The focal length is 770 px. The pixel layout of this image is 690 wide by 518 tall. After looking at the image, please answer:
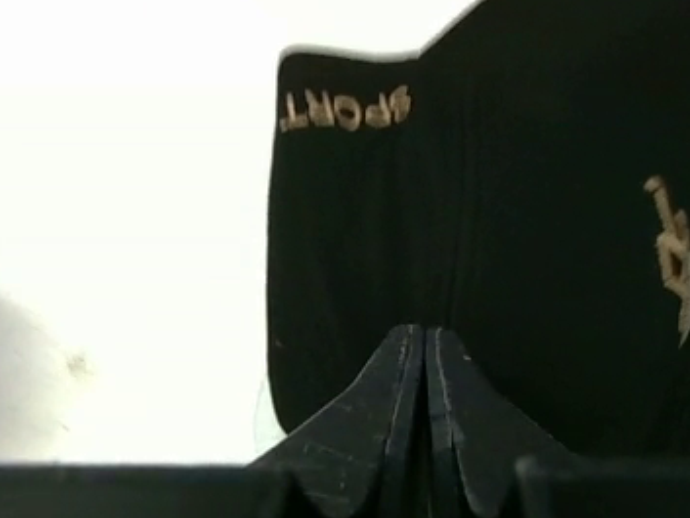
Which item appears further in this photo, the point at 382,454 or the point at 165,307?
the point at 165,307

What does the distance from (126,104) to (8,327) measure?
11.6cm

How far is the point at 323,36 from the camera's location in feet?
1.249

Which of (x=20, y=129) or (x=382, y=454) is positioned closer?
(x=382, y=454)

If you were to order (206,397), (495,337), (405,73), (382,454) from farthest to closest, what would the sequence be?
1. (206,397)
2. (405,73)
3. (495,337)
4. (382,454)

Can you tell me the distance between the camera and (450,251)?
0.771ft

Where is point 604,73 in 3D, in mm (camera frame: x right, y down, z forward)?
(90, -65, 258)

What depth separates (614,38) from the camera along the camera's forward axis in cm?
26.2

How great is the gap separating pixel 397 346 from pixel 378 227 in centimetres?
11.3

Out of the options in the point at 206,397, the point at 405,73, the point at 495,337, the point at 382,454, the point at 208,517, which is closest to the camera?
the point at 208,517

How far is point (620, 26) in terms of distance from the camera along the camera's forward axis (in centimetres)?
26.3

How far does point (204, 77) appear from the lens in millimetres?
379

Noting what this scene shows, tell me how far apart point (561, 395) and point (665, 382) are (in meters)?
0.034

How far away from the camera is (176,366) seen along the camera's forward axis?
36.1 cm

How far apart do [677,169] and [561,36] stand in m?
0.061

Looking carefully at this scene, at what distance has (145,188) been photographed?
0.372 m

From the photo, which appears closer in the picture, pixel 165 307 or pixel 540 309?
pixel 540 309

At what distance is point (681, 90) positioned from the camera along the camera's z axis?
0.265m

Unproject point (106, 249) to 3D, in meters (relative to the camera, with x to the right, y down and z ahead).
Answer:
(-0.109, -0.005, 0.369)

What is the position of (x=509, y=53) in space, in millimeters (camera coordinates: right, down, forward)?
(56, -70, 257)

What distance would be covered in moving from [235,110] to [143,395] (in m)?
0.140

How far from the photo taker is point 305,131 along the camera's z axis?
0.246 meters

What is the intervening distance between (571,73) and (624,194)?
4.7cm
